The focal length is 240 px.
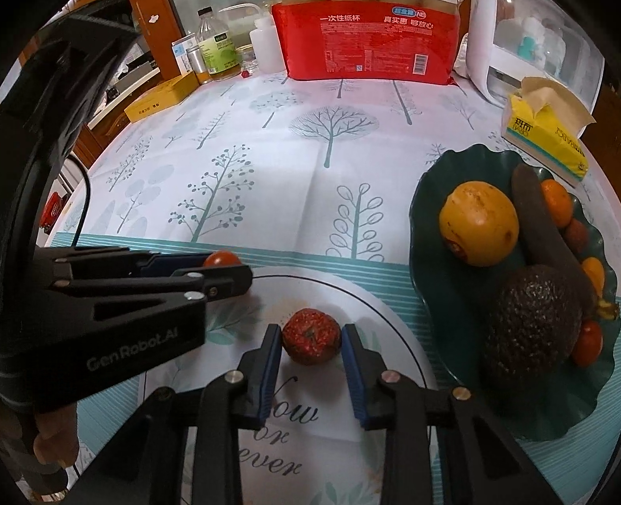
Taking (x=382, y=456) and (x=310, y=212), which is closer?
(x=382, y=456)

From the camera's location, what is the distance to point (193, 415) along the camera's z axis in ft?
0.190

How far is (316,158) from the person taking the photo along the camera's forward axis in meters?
0.209

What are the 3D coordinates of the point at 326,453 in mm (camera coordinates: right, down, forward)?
(9, 109, 98)

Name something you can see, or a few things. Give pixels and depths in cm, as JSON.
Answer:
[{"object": "white printed plate", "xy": [369, 325], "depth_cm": 13.2}, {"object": "dark green wavy-edged fruit dish", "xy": [436, 182], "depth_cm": 14.8}]

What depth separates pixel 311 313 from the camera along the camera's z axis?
11.8 centimetres

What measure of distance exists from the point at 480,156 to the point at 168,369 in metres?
0.299

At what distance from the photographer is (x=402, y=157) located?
0.653 feet

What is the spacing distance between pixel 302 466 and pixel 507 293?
0.141m

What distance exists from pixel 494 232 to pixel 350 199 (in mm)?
108

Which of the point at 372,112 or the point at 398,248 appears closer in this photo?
the point at 398,248

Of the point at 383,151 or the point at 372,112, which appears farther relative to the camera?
the point at 372,112

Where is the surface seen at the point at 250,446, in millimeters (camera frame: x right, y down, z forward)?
(-35, 111, 103)

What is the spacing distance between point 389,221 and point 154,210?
225 mm

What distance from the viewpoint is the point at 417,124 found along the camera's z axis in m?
0.228

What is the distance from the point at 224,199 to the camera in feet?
0.654

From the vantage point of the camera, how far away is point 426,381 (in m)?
0.110

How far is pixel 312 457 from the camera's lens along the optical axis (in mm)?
97
